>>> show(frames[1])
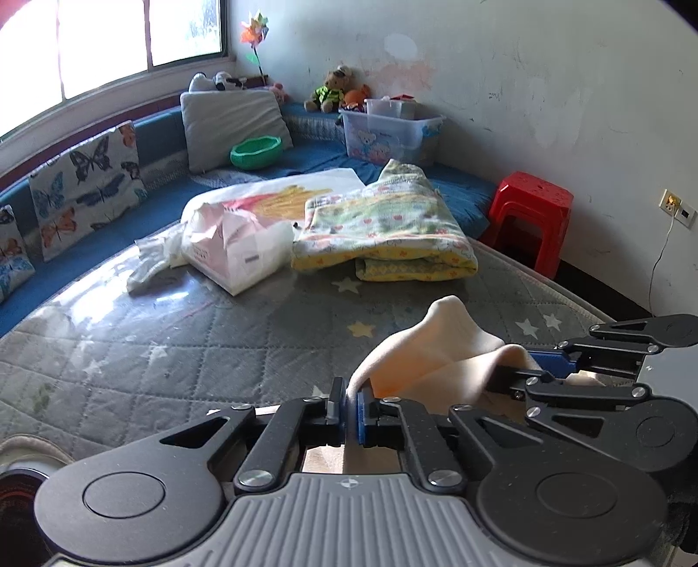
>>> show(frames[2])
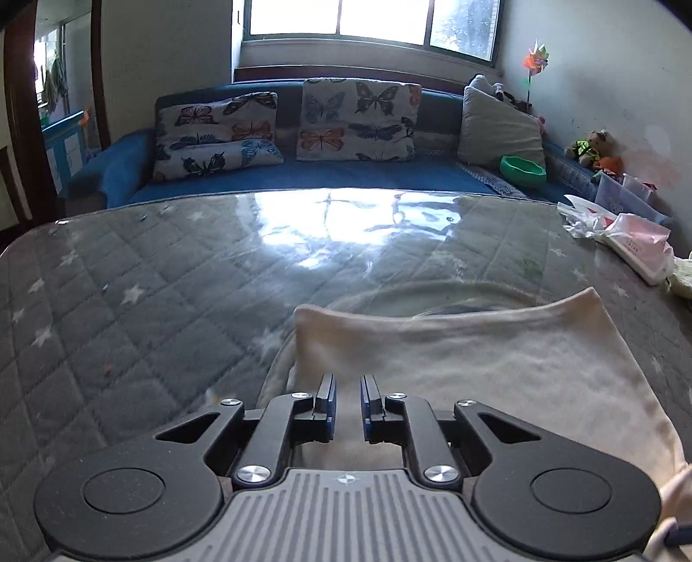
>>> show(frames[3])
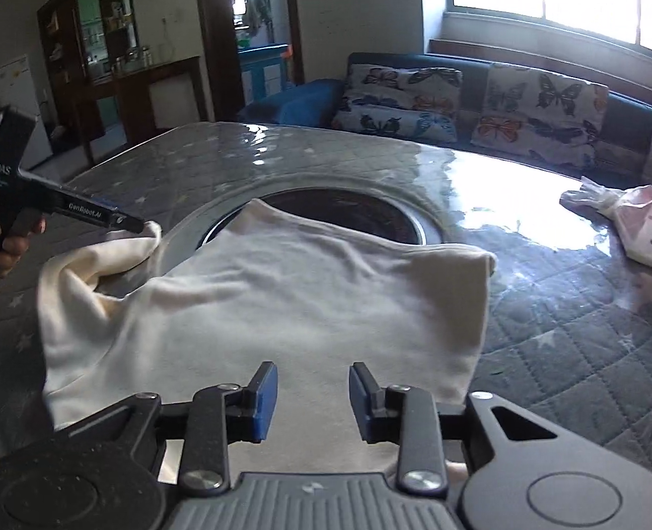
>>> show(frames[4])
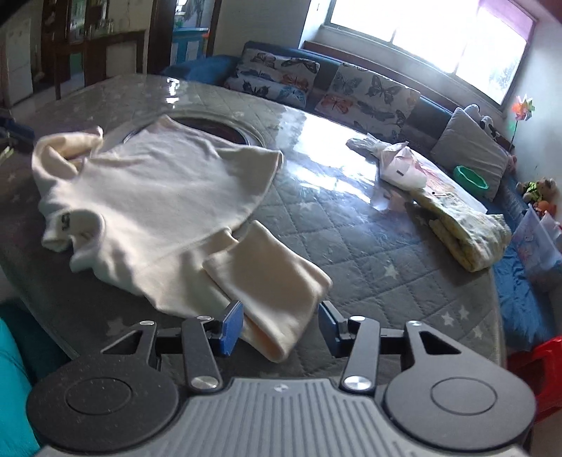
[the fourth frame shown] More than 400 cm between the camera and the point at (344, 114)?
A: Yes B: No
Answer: B: No
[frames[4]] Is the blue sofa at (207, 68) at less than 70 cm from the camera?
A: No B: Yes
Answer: A: No
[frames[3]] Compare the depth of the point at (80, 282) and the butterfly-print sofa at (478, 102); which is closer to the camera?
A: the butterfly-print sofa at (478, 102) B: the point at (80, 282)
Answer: B: the point at (80, 282)
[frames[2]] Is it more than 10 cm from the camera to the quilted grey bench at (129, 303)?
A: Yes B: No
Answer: A: Yes
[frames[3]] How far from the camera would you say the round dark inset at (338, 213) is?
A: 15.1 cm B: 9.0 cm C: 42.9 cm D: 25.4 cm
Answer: C: 42.9 cm
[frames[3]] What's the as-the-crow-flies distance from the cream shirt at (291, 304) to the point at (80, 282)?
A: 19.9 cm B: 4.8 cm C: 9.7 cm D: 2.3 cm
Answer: A: 19.9 cm
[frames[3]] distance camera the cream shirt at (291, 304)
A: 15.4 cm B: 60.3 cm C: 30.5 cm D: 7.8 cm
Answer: C: 30.5 cm
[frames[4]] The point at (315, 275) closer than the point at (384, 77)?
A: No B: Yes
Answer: B: Yes
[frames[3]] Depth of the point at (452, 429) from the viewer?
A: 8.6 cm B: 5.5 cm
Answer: A: 8.6 cm
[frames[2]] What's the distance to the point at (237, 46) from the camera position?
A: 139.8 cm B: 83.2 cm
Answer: A: 139.8 cm
